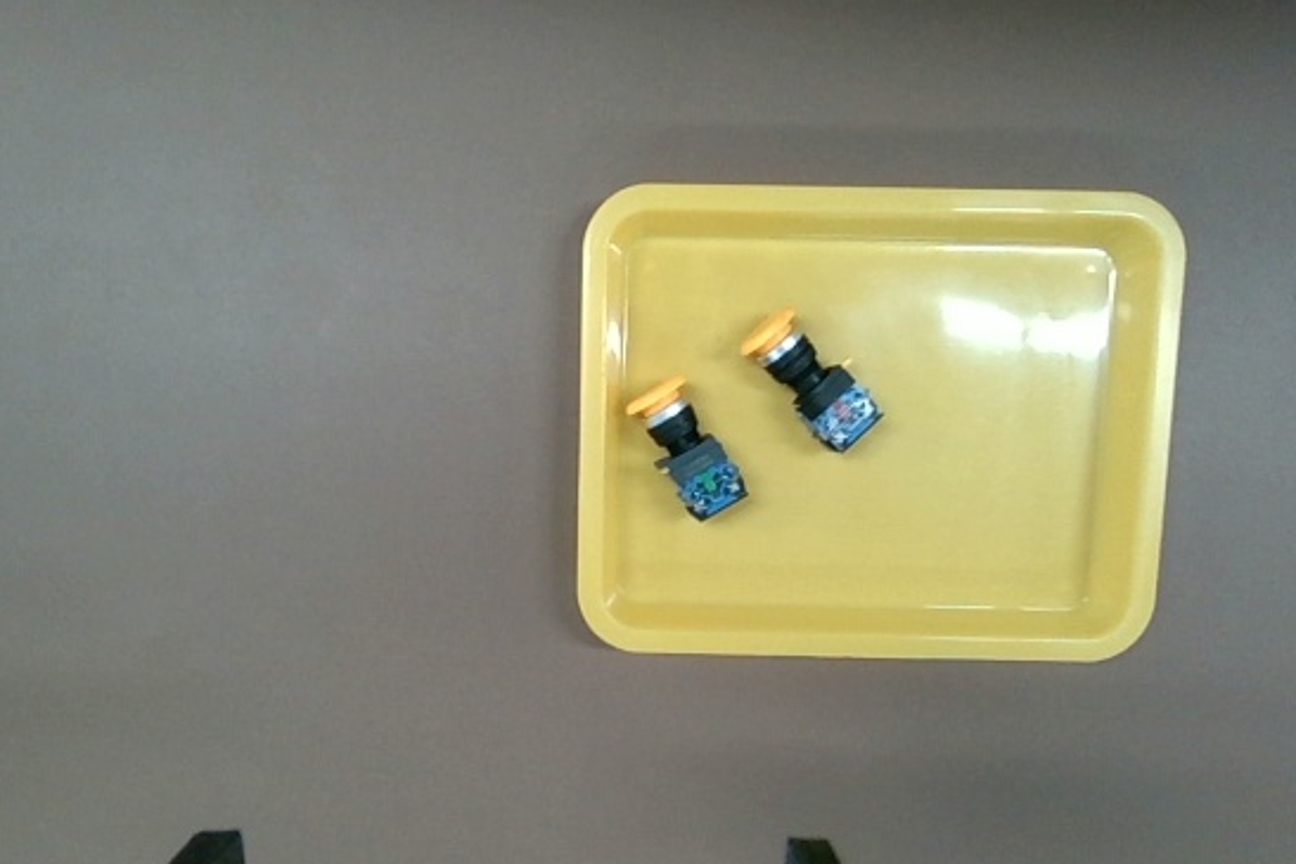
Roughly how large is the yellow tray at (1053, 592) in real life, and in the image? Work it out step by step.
Actual span ≈ 33.6 cm
Opposite edges: (581, 416), (1168, 428)
Span in the image = √((1168 − 581)² + (428 − 416)²) = 587 px
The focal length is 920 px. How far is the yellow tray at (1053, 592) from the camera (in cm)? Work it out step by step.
Distance = focal length × actual span / span in the image = 920 × 33.6 / 587 = 52.7 cm
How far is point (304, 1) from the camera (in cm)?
52.4
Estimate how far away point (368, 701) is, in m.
0.570
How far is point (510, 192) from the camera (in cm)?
53.4
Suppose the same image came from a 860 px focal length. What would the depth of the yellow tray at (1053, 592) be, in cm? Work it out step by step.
Distance = focal length × actual span / span in the image = 860 × 33.6 / 587 = 49.2 cm
